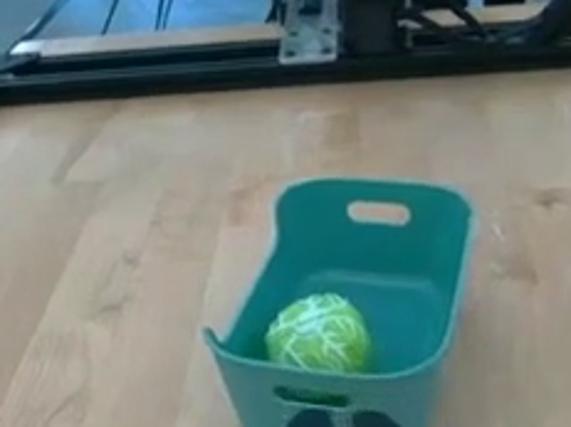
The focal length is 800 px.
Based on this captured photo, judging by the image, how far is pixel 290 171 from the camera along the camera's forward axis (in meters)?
0.58

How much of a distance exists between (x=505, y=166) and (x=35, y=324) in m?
0.33

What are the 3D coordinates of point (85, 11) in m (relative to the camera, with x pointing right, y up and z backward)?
(-0.893, 0.892, -3.683)

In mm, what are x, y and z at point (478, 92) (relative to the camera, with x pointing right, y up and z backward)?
(156, 97, -670)

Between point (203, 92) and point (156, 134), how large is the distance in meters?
0.09

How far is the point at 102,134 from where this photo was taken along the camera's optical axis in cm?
66.6

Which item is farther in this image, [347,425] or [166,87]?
[166,87]

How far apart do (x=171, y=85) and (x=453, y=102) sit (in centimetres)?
24.7

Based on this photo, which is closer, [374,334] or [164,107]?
[374,334]

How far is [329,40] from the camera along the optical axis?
73.4 centimetres

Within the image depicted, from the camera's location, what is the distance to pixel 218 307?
17.67 inches

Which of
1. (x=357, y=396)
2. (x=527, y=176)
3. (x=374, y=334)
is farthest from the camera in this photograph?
(x=527, y=176)

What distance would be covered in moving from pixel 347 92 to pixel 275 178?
0.507 ft

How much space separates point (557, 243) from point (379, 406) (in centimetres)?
20.3

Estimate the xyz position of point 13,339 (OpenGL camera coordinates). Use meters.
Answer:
(-0.152, -0.070, -0.439)

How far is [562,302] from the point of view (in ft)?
1.40

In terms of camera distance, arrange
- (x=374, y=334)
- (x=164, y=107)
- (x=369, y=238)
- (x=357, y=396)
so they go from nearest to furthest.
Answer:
(x=357, y=396)
(x=374, y=334)
(x=369, y=238)
(x=164, y=107)

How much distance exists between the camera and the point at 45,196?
584 millimetres

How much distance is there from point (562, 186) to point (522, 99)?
13.8 cm

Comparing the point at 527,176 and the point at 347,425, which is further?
the point at 527,176

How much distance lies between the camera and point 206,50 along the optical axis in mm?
762

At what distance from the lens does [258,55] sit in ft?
2.46

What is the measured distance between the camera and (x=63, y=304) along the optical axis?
464 millimetres
